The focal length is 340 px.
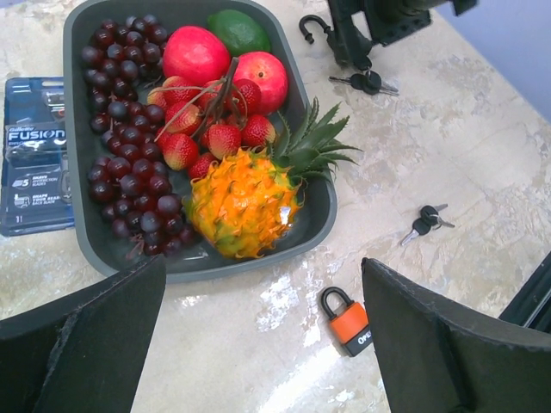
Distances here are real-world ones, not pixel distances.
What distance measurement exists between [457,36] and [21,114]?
0.69 meters

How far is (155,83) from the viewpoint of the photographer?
42.1 centimetres

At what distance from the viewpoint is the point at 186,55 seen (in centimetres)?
37.3

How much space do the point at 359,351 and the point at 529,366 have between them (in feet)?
1.07

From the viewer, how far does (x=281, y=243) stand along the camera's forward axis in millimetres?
386

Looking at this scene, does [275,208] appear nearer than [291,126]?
Yes

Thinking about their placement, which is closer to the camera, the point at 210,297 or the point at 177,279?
the point at 177,279

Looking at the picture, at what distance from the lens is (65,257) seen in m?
0.34

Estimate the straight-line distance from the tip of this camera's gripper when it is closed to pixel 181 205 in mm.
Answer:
196

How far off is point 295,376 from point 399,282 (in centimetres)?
28.4

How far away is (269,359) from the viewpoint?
34.9 centimetres

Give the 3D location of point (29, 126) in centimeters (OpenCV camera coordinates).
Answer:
(-27.0, -8.9, 35.6)

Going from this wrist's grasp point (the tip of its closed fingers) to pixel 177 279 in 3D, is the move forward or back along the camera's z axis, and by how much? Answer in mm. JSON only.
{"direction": "forward", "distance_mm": 150}

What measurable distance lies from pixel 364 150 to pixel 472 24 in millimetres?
392

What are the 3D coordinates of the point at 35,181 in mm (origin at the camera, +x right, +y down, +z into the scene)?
(-266, -30, 360)

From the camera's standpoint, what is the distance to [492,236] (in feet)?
1.52

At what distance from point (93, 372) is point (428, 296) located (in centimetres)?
9.6

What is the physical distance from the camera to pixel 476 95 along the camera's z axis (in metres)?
0.56

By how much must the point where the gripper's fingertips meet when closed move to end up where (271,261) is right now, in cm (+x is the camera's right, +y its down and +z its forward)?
(-0.1, 2.5, 17.4)

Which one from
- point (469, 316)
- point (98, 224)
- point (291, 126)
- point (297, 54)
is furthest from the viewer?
point (297, 54)

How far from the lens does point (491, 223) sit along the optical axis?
18.60 inches

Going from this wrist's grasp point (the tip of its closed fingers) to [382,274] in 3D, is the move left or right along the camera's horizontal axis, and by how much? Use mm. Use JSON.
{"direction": "right", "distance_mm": 44}

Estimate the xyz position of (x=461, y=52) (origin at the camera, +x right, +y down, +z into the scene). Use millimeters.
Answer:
(322, -280, 591)

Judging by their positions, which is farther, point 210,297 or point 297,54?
point 297,54

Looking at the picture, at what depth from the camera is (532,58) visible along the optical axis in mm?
581

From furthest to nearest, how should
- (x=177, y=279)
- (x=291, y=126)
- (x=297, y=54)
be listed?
(x=297, y=54), (x=291, y=126), (x=177, y=279)

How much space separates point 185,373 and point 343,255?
8.48 inches
